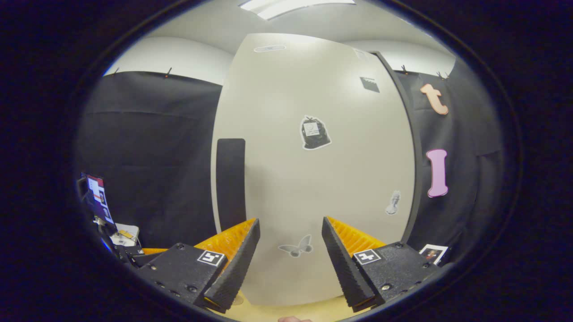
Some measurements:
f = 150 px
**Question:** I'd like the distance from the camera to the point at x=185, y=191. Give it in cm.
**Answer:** ~66.4 cm

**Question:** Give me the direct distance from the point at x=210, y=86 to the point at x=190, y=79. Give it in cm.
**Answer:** ~18.4 cm

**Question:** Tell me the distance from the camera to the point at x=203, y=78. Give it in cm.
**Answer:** ~76.0 cm

